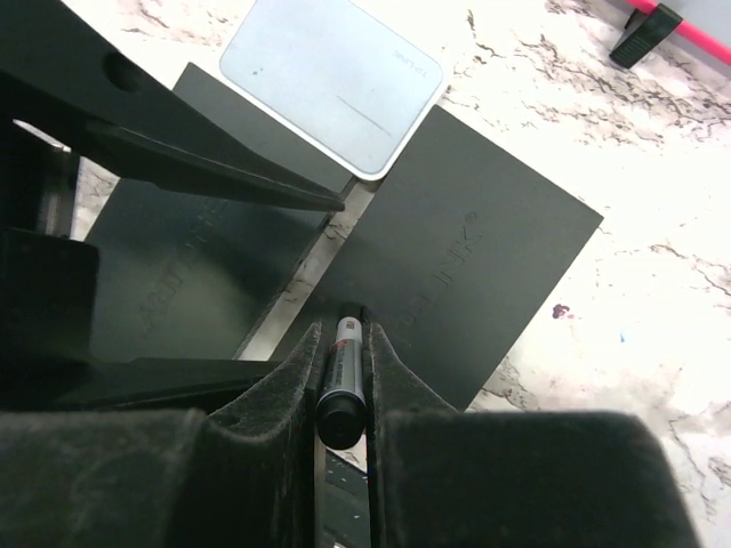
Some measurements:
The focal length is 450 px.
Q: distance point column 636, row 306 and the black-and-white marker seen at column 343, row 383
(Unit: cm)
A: 20.8
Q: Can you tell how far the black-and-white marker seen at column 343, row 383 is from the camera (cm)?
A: 10.1
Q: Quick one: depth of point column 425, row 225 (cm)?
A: 22.0
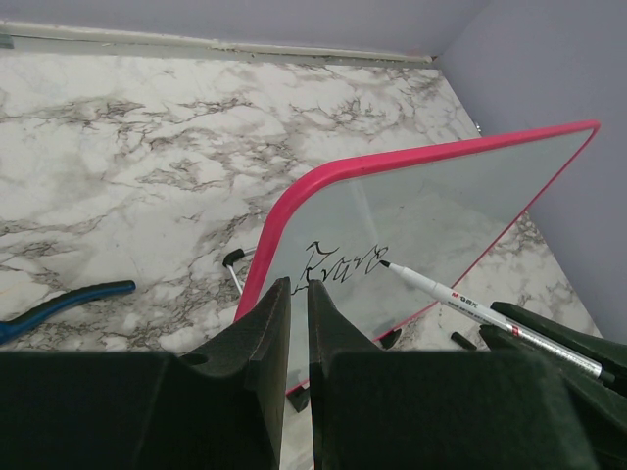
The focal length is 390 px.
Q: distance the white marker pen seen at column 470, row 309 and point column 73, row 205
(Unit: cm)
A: 35.1
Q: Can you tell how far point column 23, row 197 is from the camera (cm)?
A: 33.7
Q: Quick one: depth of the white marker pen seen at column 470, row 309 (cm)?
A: 21.8
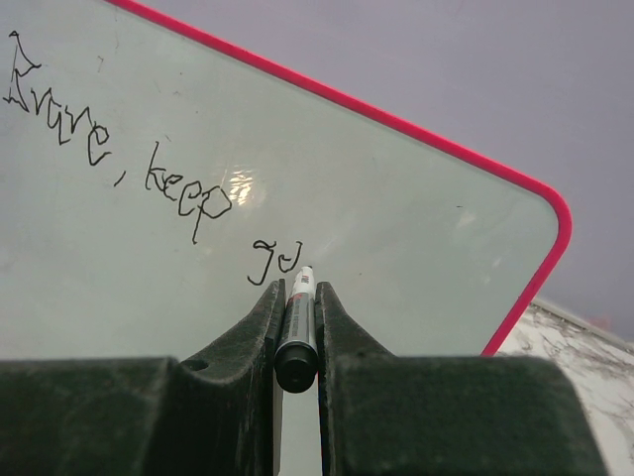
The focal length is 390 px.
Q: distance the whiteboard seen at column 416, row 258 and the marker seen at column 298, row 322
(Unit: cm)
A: 11.3
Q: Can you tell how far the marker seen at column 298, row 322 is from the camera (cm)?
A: 10.8
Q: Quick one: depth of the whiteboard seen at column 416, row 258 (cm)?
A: 20.6
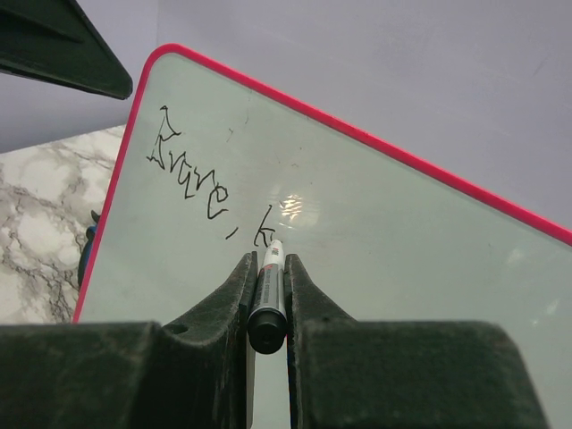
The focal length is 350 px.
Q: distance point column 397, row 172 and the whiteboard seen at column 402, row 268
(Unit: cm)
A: 5.3
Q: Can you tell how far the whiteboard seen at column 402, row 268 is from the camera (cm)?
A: 19.1
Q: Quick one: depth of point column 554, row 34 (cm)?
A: 42.2
